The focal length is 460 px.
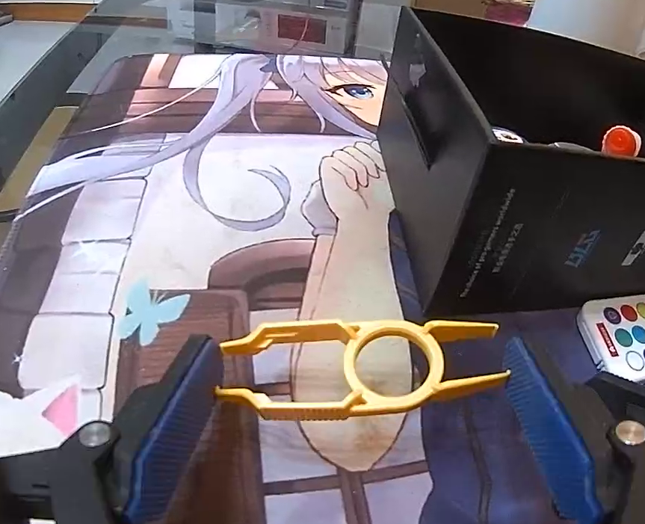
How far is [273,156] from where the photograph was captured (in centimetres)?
21.8

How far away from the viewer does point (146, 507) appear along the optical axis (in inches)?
2.72

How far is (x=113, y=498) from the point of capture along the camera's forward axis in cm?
6.5

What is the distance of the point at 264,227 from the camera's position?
0.607 feet

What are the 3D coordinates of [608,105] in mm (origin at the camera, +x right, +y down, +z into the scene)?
(167, -90, 221)

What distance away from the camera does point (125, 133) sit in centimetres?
22.2

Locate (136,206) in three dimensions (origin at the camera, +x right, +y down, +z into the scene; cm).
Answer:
(-8.1, -2.2, 18.6)

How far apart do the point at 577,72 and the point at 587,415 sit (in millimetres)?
206

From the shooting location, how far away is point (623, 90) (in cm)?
21.4

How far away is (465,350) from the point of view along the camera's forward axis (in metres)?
0.153

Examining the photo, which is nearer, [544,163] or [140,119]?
[544,163]

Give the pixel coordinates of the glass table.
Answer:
[17, 140]

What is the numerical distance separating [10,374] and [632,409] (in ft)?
0.659

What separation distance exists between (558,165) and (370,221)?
3.64 inches

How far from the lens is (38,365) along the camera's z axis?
0.131 meters

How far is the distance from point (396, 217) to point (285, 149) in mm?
68

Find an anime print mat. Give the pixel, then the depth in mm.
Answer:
(189, 200), 192 mm

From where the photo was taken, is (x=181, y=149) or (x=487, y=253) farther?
(x=181, y=149)
